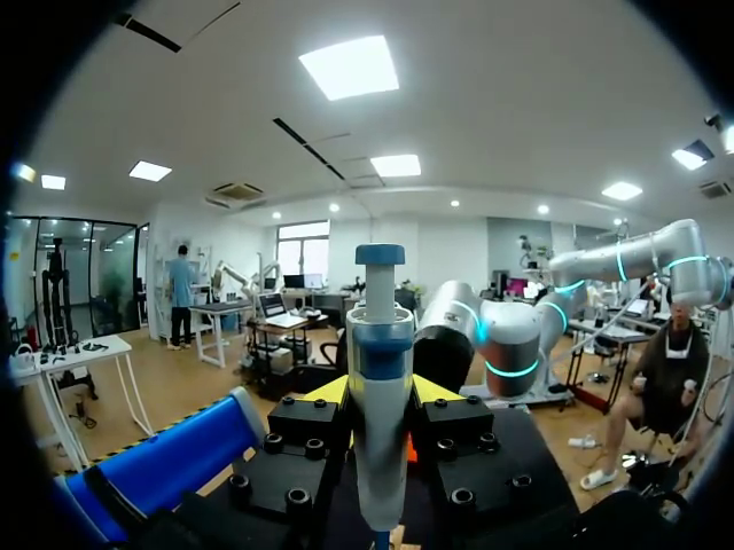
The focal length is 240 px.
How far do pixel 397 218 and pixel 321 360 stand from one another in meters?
3.504

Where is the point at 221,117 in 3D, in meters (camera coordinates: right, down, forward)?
(-1.431, -1.540, 1.452)

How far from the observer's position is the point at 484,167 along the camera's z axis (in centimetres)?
280.8

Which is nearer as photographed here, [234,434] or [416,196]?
[234,434]

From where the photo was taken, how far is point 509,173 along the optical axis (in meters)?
2.838

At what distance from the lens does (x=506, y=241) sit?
16.027 ft

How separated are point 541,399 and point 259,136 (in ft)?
12.377

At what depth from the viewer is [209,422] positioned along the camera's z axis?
18.3cm

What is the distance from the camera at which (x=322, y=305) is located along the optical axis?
5.481m

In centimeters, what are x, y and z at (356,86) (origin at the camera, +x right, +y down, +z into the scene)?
(-17.6, -150.2, 136.0)

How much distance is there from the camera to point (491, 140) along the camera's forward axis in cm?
209.6

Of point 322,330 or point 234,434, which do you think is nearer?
point 234,434

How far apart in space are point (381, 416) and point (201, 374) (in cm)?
314.4

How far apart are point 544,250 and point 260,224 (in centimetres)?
611.5

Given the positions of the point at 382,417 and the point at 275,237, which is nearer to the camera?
the point at 382,417

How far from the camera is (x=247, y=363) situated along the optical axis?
2.507 metres

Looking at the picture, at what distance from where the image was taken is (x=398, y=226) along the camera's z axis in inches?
207.37

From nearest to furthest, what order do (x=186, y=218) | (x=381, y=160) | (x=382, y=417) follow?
(x=382, y=417) → (x=381, y=160) → (x=186, y=218)

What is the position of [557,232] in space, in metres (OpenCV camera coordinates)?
(4.280, -1.316, 4.601)

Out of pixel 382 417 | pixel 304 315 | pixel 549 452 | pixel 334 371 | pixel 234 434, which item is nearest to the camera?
pixel 382 417

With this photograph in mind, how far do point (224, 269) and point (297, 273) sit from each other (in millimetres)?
3546

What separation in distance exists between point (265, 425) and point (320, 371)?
0.844 meters

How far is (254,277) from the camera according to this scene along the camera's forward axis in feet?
10.060
